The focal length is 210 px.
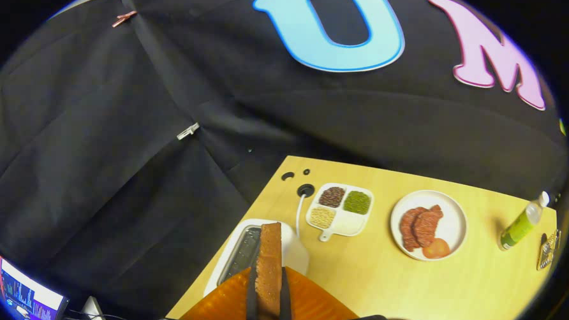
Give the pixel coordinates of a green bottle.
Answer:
(520, 225)

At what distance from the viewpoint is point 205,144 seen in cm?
88.5

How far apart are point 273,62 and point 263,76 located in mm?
76

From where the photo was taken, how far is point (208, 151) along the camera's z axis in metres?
0.910

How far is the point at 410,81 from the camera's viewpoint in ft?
1.223

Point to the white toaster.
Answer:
(247, 252)

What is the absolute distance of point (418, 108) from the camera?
0.414m

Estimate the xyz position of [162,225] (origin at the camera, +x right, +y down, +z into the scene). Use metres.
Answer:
(-0.503, 0.293, 0.714)

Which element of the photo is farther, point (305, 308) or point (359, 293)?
point (359, 293)

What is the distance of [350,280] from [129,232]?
78.5cm

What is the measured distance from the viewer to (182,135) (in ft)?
2.551

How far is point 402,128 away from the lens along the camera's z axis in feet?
1.613

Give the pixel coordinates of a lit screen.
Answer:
[29, 296]

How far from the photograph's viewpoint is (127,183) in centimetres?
60.7

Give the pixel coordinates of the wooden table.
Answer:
[469, 296]

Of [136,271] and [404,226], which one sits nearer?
[404,226]

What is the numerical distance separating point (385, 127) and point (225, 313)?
57.5 cm

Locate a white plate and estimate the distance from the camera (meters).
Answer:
(429, 225), 0.377 meters

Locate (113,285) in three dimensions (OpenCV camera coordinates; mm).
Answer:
(-722, 570, 488)

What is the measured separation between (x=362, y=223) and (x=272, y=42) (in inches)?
22.39

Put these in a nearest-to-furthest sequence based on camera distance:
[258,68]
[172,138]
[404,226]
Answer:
[404,226]
[258,68]
[172,138]

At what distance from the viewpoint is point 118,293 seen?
494 mm
